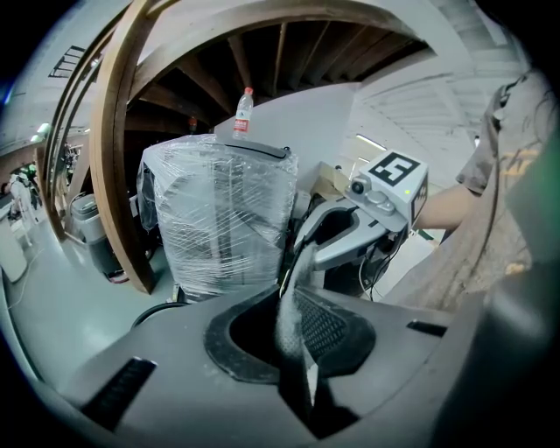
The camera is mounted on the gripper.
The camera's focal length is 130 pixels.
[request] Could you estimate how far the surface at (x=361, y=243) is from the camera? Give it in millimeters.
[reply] About 135 mm.
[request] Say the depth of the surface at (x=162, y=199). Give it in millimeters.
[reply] Somewhere near 409 mm.
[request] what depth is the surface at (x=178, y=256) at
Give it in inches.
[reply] It's 21.0 in away.
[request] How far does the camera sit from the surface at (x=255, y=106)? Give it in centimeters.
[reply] I'd estimate 129.2 cm.
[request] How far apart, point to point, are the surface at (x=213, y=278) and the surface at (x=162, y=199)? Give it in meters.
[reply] Roughly 0.450 m in a straight line.
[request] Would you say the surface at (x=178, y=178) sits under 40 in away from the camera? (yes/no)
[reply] yes
